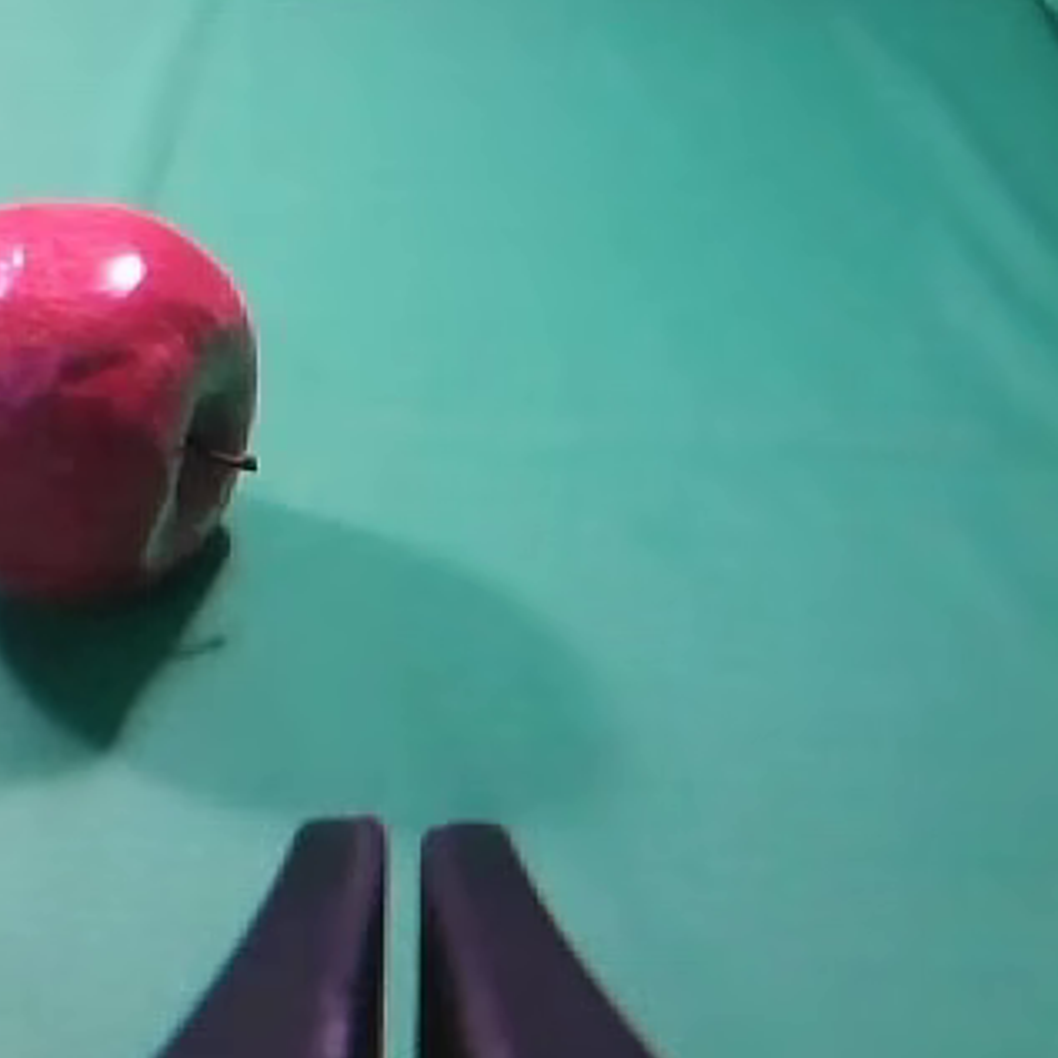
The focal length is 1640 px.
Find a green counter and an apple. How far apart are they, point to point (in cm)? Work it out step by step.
Green counter: pixel (829, 542), depth ≈ 36.4 cm
Apple: pixel (48, 398), depth ≈ 29.7 cm
Difference across the image ≈ 16.1 cm
Depth difference = 36.4 − 29.7 = 6.7 cm
Total distance = √(difference across the image² + depth difference²) = √(16.1² + 6.7²) = 17.4 cm
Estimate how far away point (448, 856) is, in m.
0.109
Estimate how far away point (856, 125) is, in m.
0.525
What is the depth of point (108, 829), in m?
0.300
